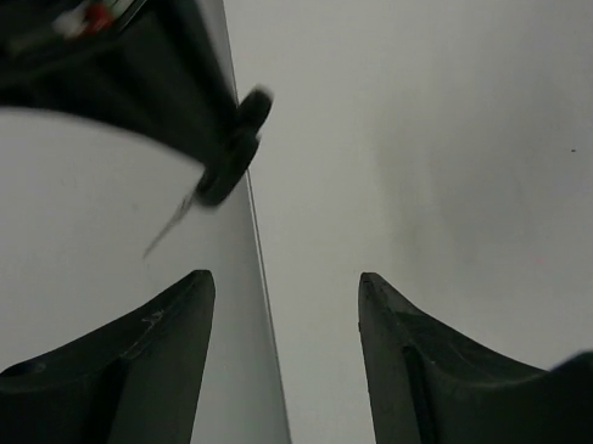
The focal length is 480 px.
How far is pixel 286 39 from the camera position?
1.723 feet

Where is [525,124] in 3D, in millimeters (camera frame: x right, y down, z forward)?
(134, -57, 276)

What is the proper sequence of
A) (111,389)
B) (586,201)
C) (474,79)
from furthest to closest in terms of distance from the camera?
(474,79)
(586,201)
(111,389)

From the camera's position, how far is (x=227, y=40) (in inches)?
27.51

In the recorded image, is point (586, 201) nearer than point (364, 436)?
Yes

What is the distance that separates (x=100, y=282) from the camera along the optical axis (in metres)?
0.58

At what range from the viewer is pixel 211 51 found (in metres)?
0.21

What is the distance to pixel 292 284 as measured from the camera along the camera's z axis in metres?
0.53

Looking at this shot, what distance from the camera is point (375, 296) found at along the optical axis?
119 millimetres

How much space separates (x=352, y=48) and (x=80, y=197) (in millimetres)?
387

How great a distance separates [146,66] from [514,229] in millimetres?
224

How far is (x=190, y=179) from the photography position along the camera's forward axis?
66.8cm

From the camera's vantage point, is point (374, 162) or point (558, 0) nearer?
point (558, 0)

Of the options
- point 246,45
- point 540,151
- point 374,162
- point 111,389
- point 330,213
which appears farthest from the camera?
point 246,45

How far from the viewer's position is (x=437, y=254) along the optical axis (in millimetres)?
338

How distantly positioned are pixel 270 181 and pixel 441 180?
0.27 meters

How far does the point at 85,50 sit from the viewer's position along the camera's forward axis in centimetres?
16.8

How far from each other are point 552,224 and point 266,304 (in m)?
0.42

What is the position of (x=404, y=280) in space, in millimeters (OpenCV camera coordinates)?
(85, 46, 369)

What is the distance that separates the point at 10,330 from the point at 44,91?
1.403 feet

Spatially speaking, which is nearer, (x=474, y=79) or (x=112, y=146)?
(x=474, y=79)

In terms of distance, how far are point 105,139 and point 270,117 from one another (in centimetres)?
23.6

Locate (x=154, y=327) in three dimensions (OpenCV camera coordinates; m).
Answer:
(-0.029, 0.022, 0.098)
